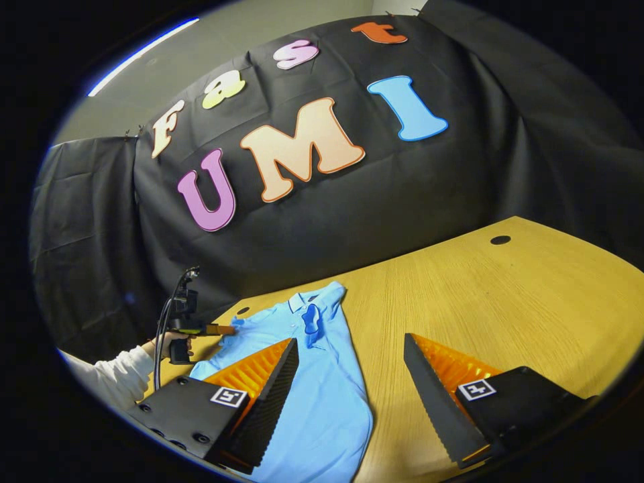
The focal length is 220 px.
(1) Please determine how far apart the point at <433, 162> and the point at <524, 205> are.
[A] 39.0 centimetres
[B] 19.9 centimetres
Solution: A
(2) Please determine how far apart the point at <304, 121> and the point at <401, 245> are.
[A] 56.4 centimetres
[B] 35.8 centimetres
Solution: A
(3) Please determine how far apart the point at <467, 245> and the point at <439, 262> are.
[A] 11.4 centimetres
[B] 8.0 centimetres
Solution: A
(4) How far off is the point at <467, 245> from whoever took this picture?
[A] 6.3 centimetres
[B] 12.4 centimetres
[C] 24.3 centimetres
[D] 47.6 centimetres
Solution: D
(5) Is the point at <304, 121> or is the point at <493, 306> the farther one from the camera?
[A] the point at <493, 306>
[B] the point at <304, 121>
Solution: B
